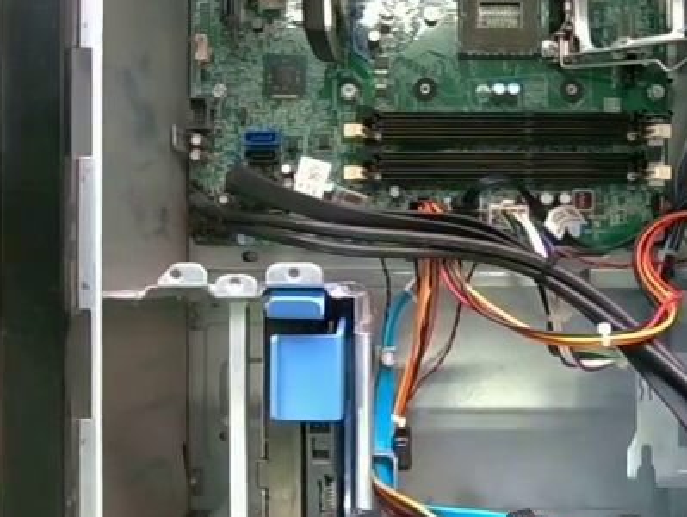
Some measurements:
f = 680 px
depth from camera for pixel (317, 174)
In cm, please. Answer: Somewhere near 28.1 centimeters.
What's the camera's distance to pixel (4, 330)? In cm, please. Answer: Estimated at 20.0 centimeters.
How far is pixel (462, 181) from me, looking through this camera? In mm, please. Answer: It's about 340 millimeters away.
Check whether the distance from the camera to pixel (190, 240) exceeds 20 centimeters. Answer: Yes
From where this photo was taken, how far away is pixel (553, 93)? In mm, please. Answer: It's 342 millimeters away.
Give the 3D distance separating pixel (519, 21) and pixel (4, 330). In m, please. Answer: ~0.274 meters
